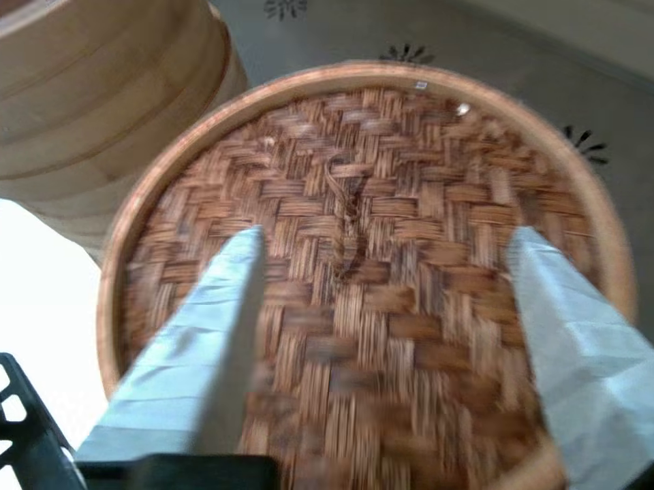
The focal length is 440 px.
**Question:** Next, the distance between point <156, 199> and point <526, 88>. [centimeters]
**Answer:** 50.4 centimeters

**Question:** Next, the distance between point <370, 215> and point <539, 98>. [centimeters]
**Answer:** 43.2 centimeters

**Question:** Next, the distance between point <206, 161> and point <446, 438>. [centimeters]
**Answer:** 21.3 centimeters

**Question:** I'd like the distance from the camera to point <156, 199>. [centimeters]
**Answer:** 27.7 centimeters

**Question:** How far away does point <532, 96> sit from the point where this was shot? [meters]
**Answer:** 0.556 meters

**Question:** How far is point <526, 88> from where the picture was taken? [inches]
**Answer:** 22.2 inches

